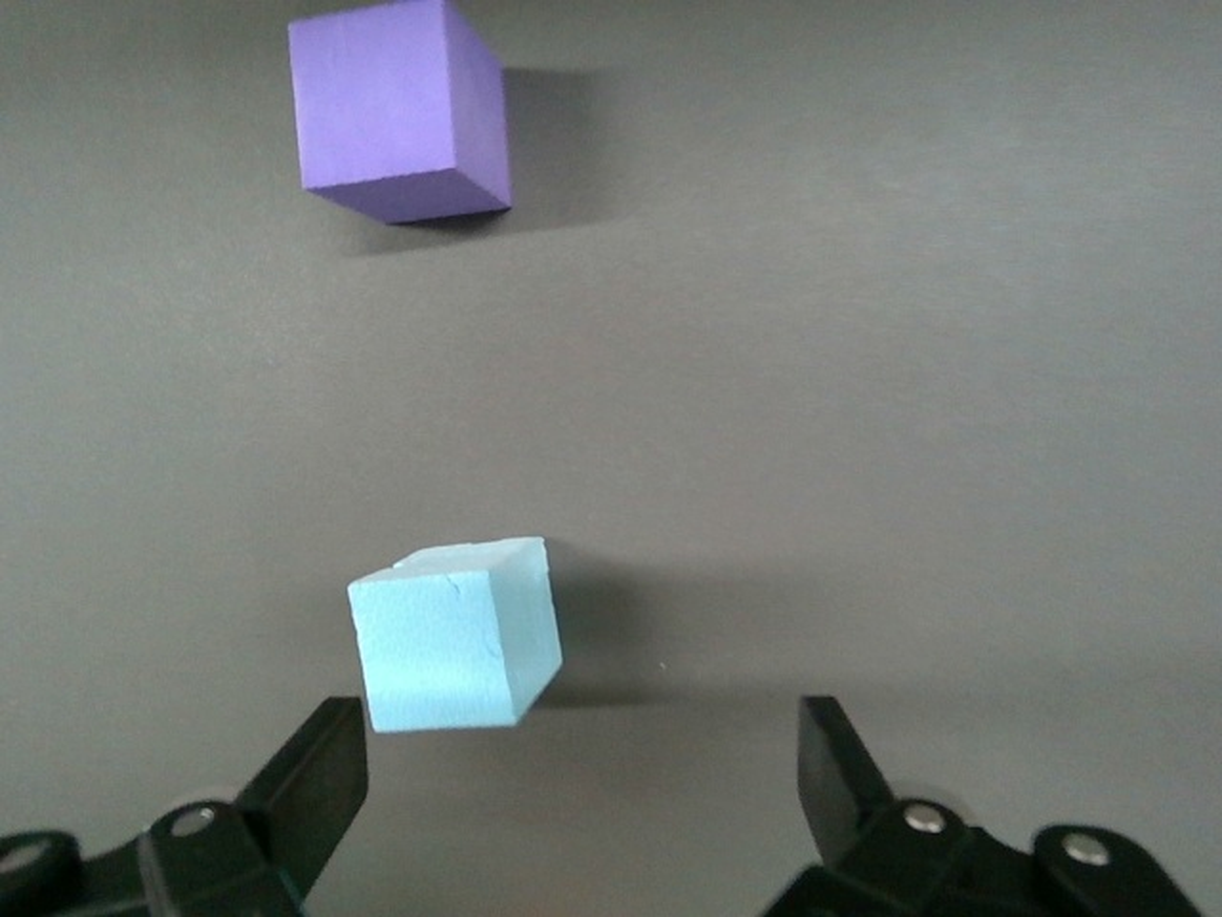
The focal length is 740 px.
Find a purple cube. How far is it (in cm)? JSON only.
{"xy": [400, 109], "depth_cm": 25.9}
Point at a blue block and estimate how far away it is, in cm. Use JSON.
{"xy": [459, 633], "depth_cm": 27.1}
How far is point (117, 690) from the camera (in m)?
0.382
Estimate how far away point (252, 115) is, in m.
0.338
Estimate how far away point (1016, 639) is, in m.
0.294
